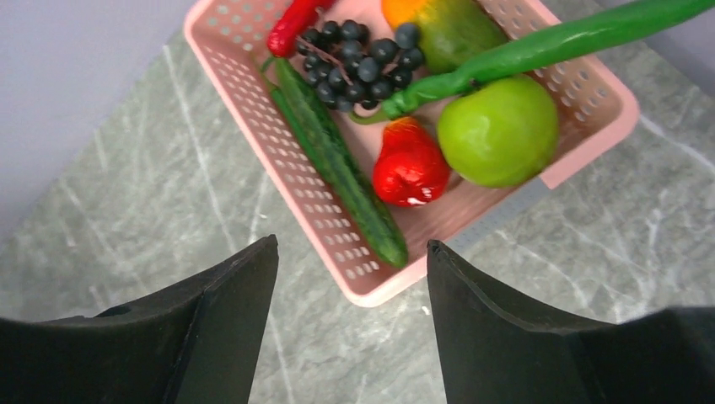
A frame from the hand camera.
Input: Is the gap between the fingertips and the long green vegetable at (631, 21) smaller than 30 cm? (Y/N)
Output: Y
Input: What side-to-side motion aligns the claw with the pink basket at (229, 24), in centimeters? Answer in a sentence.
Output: The side-to-side move that centers the gripper on the pink basket at (229, 24) is 12.0 cm left.
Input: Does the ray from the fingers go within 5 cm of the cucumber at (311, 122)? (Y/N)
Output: N
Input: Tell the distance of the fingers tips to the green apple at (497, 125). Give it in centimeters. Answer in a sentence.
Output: The Euclidean distance from the gripper fingertips to the green apple at (497, 125) is 13.7 cm.
